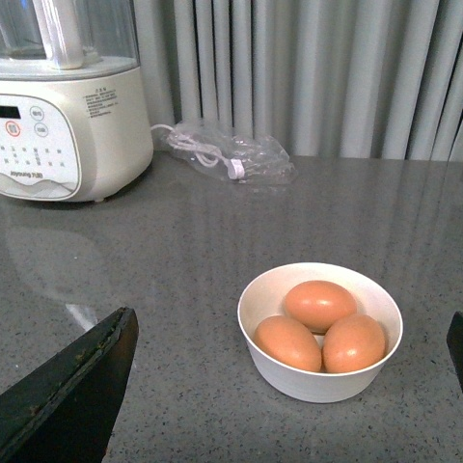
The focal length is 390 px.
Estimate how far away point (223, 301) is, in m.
0.357
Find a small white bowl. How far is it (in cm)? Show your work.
Pixel: (261, 298)
Edges: (254, 279), (376, 375)
Apparent size = sqrt((376 - 254)^2 + (375 - 279)^2) = 155 px
Real size ≈ 11.3 cm
Depth = focal length * real size / apparent size = 390 * 11.3 / 155 = 28.4 cm
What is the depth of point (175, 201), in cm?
54.6
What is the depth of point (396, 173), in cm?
65.0
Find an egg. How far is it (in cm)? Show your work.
Pixel: (281, 337)
Edges: (257, 325), (321, 357)
Apparent size = sqrt((321 - 257)^2 + (357 - 325)^2) = 72 px
Real size ≈ 5.0 cm
Depth = focal length * real size / apparent size = 390 * 5.0 / 72 = 27.1 cm
